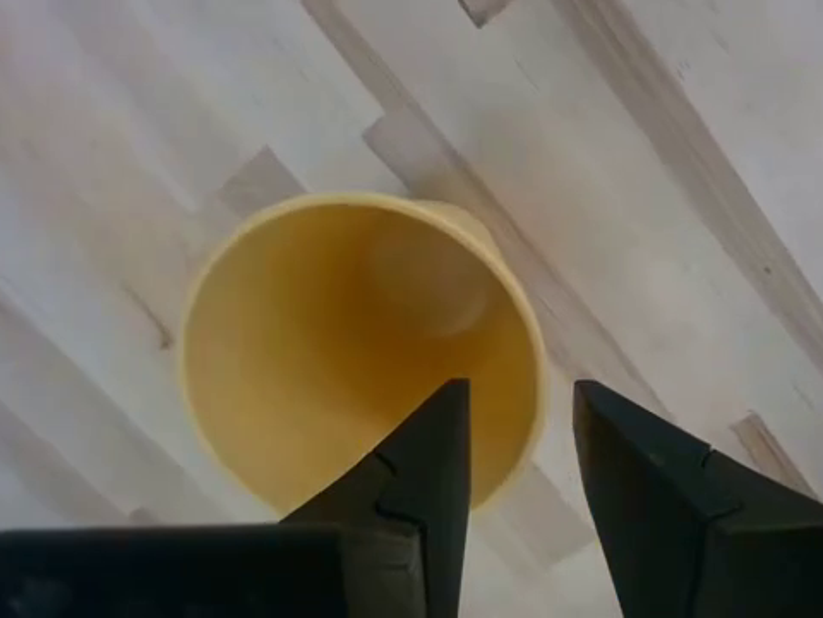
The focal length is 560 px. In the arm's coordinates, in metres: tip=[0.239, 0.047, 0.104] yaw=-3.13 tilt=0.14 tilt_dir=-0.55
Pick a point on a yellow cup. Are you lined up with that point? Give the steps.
Yellow cup: pixel (355, 352)
Going straight down, the gripper lands at: (546, 273)
Error right in the picture: about -0.066 m
Error up in the picture: about -0.023 m
Picture right, in the arm's axes = (cos(yaw), sin(yaw)) = (cos(-3.13), sin(-3.13)) = (-1.000, -0.012)
Picture up, in the arm's axes = (-sin(yaw), cos(yaw)) = (0.012, -1.000)
Move = error right * picture right + error up * picture up = -0.066 * (-1.000, -0.012) + (-0.023) * (0.012, -1.000) = (0.066, 0.024) m
Target = tip + move = (0.239, 0.047) + (0.066, 0.024) = (0.305, 0.071) m
Distance to move = sqrt(0.066^2 + 0.024^2) = 0.070 m
Lined up (within 0.02 m)? 0.070 >= 0.02, so no
